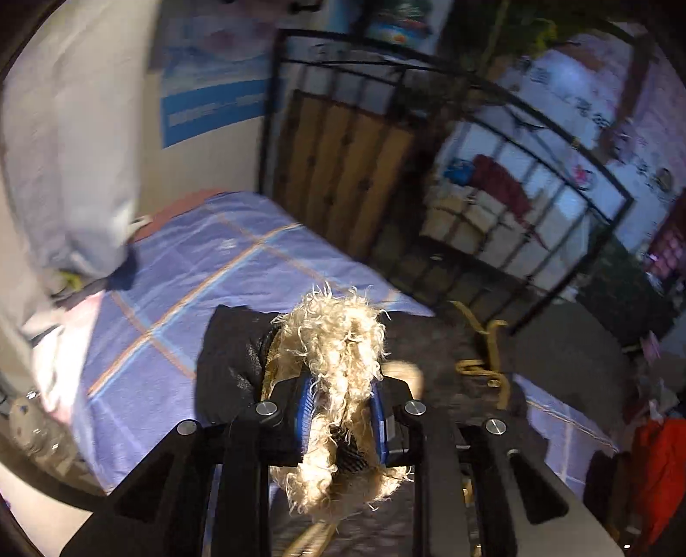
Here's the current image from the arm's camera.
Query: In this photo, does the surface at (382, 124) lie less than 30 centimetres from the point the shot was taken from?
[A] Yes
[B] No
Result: [B] No
